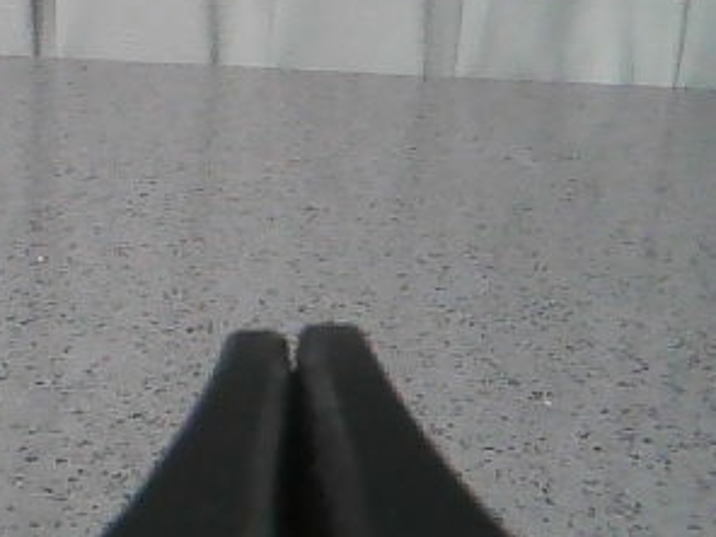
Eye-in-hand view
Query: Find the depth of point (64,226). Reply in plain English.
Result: In this image, the depth of point (64,226) is roughly 52.1 centimetres.
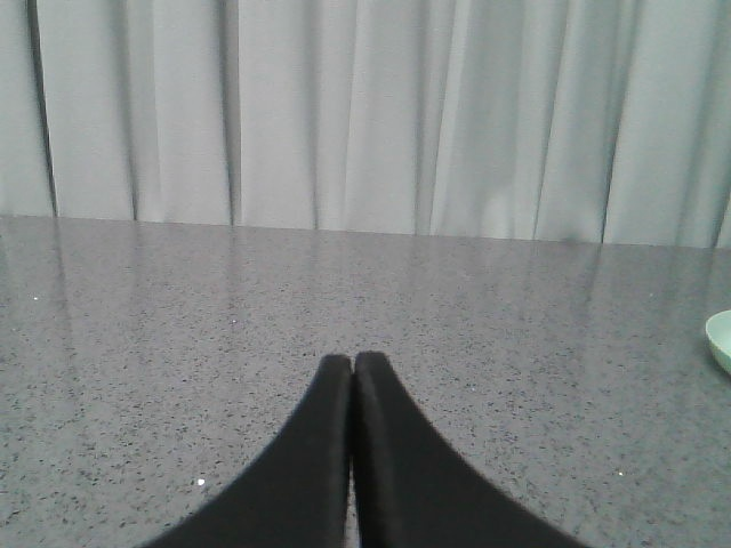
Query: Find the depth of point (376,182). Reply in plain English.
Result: In this image, the depth of point (376,182) is roughly 77.4 centimetres.
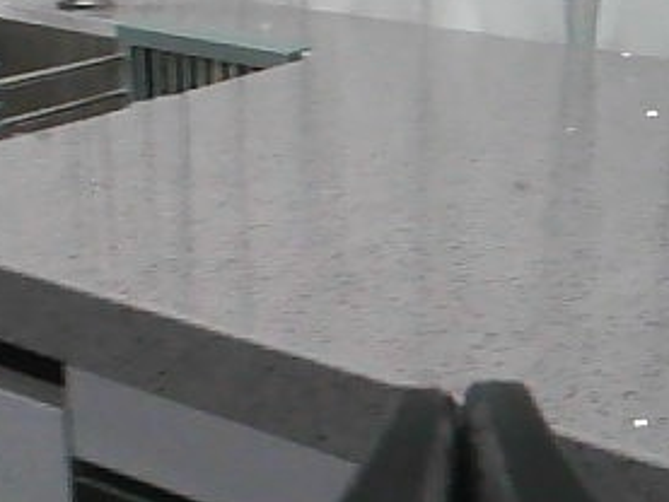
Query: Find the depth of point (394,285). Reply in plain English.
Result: In this image, the depth of point (394,285) is roughly 56.1 centimetres.
